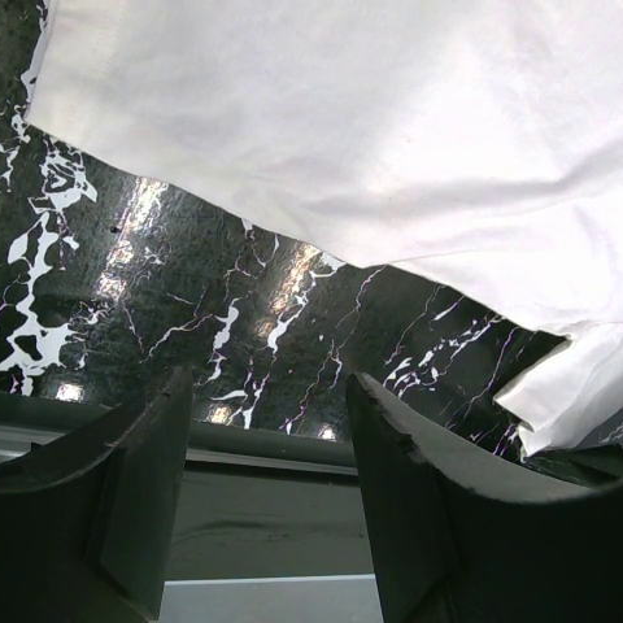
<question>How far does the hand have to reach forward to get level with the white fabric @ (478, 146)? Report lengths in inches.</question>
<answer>6.5 in</answer>
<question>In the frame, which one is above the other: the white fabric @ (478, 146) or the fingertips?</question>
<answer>The white fabric @ (478, 146)</answer>
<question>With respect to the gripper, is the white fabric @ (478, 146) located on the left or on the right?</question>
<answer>Right</answer>
